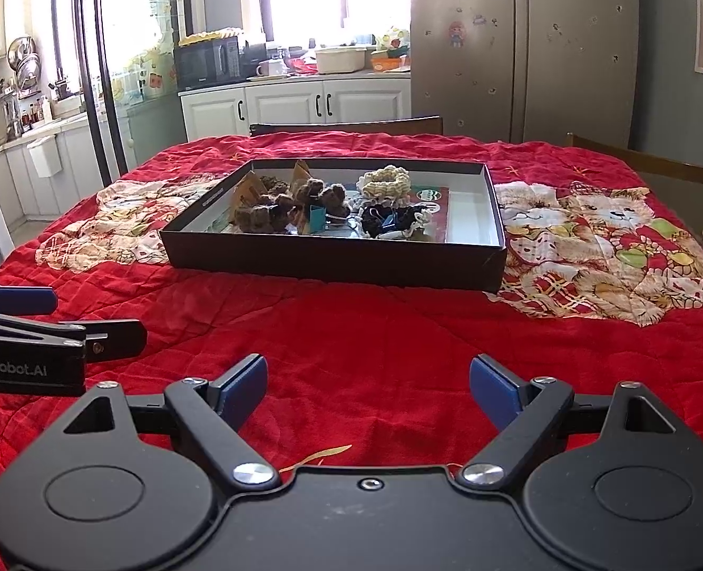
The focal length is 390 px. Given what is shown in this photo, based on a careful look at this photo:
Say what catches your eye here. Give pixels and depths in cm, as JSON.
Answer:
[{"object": "red-quilted worktop", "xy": [373, 344], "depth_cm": 26.9}]

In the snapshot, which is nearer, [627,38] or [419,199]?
[419,199]

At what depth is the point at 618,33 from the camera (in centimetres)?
98.6

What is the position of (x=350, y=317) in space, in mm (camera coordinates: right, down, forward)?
(-1, 24, 295)

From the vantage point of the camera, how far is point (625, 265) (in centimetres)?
31.8

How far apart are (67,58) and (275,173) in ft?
11.958

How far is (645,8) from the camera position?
0.913 m

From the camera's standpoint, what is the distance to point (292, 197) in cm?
43.3

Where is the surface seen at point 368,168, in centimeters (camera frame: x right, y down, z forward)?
(2.1, -15.0, 49.0)

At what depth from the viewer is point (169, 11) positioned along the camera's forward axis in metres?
1.807

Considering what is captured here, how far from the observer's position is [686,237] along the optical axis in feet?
1.122

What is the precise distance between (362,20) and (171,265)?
7.042 feet

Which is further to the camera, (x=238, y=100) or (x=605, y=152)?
(x=238, y=100)

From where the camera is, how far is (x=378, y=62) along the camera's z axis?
1769 mm

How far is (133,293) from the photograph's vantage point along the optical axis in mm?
338

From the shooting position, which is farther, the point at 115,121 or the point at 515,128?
the point at 115,121

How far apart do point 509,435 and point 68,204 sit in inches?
130.31

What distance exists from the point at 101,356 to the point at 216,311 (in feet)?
0.516
